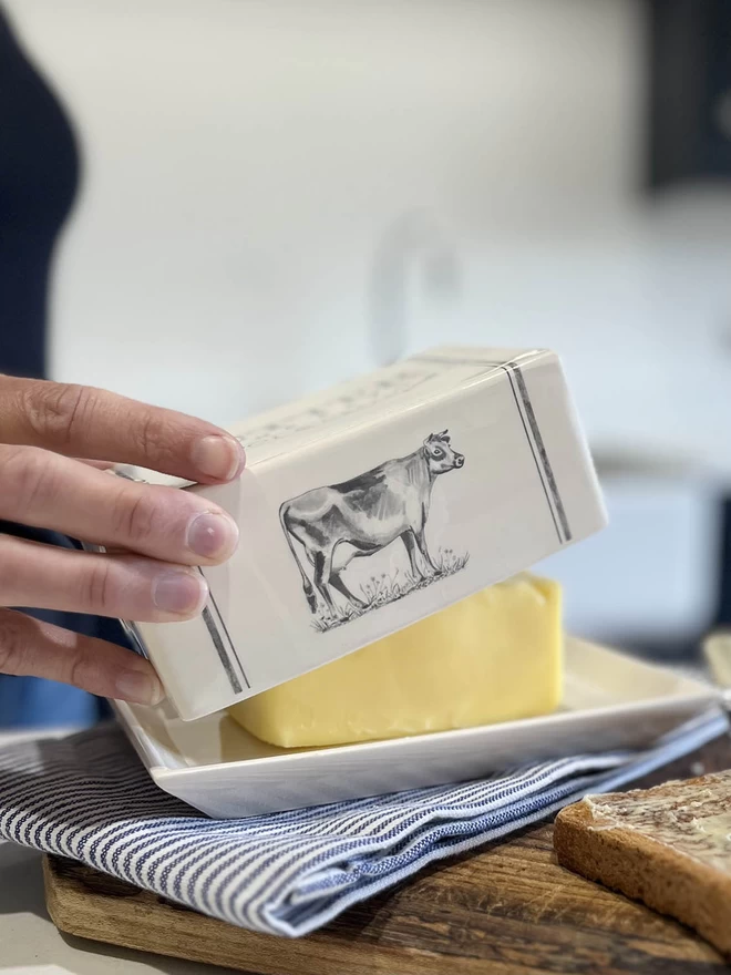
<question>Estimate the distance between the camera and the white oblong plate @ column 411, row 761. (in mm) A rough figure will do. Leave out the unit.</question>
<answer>415</answer>
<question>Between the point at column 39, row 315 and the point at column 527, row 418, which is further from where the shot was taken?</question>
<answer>point at column 39, row 315</answer>
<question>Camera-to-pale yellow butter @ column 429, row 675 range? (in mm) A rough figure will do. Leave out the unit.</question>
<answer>433</answer>
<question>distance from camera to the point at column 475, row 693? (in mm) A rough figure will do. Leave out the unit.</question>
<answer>441</answer>
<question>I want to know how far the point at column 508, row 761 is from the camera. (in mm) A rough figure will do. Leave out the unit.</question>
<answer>436</answer>
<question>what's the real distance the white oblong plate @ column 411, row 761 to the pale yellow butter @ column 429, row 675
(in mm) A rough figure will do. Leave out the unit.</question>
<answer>29</answer>
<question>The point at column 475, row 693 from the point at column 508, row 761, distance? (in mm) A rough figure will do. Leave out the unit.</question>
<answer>22</answer>
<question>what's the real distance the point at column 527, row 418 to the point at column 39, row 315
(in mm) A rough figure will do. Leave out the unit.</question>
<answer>277</answer>
